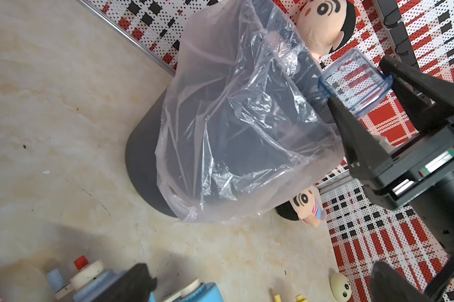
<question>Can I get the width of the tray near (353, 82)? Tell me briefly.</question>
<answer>Looks like 57 mm.</answer>
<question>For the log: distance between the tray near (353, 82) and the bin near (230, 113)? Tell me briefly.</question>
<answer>Estimated: 124 mm.</answer>
